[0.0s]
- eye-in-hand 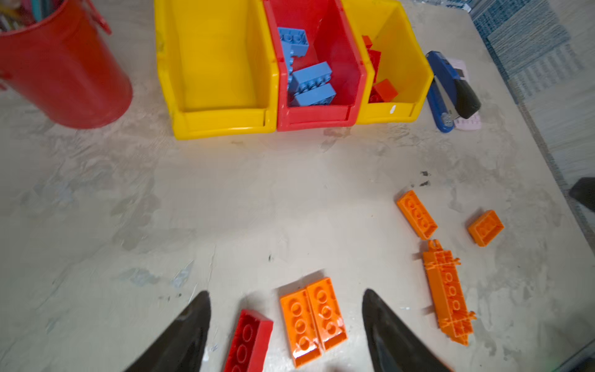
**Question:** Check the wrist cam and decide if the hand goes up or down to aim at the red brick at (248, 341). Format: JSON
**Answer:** {"value": "down"}

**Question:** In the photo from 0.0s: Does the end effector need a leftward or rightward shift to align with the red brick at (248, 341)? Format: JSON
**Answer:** {"value": "left"}

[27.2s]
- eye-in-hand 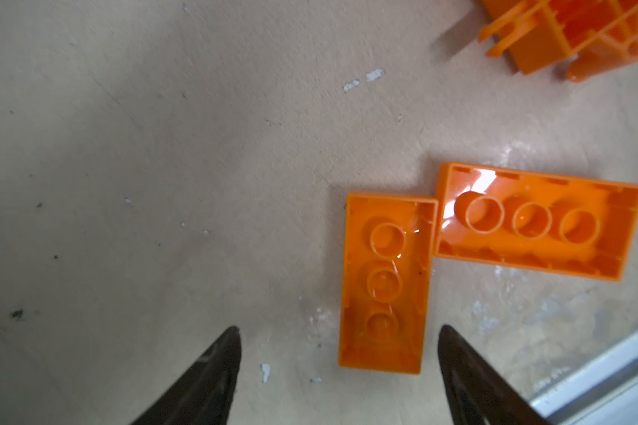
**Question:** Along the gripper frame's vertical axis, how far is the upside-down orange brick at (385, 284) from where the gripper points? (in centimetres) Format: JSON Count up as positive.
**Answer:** {"up_cm": 1.5}

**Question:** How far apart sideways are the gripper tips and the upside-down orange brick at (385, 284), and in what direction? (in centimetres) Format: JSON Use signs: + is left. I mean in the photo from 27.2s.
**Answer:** {"left_cm": -1.9}

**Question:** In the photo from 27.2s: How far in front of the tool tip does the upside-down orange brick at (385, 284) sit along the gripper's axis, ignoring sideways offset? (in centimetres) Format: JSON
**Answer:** {"value_cm": 1.0}

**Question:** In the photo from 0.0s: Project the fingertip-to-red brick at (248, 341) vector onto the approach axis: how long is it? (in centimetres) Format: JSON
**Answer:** {"value_cm": 5.4}

